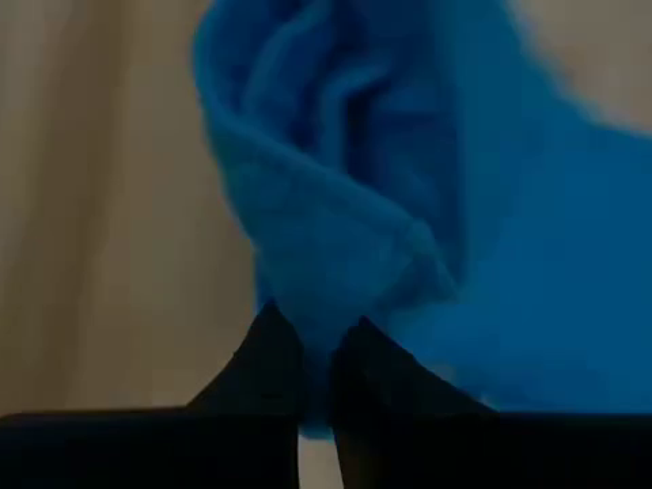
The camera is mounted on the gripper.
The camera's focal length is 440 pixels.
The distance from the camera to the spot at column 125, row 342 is 6.5 inches.
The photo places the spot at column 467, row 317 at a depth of 7.6 inches.
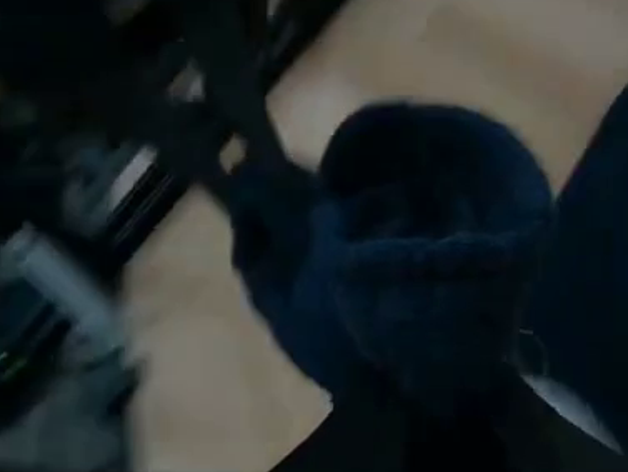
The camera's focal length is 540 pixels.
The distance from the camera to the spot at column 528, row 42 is 13.2 inches.
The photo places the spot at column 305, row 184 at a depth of 5.6 inches.
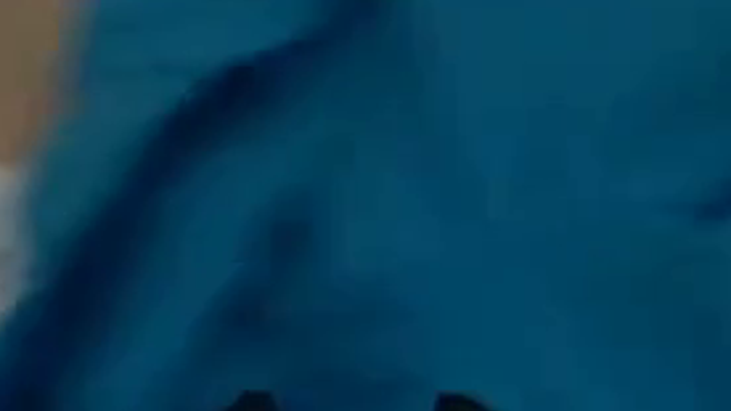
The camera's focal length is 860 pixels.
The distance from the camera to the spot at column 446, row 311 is 7.3 inches.
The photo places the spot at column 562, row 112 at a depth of 8.1 inches.
